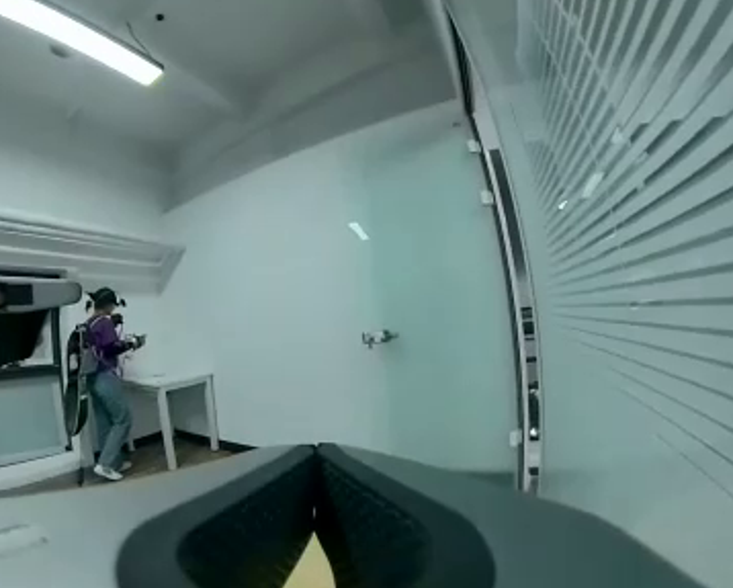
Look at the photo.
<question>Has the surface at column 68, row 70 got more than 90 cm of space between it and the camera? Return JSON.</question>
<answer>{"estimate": true}</answer>
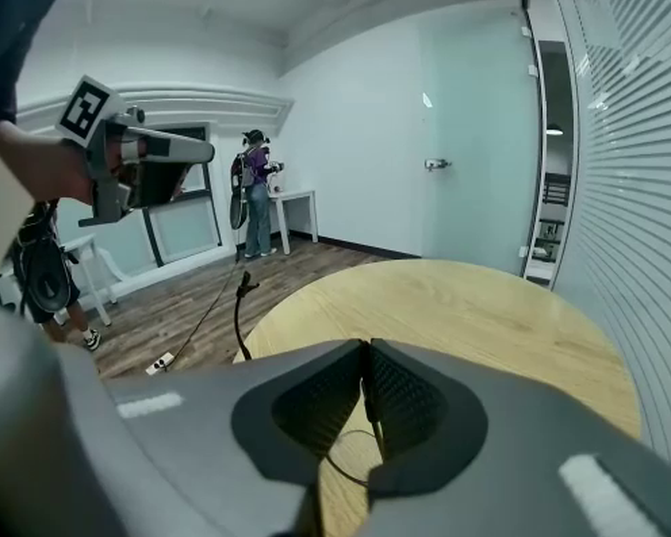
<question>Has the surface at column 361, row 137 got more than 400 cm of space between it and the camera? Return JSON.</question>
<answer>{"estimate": false}</answer>
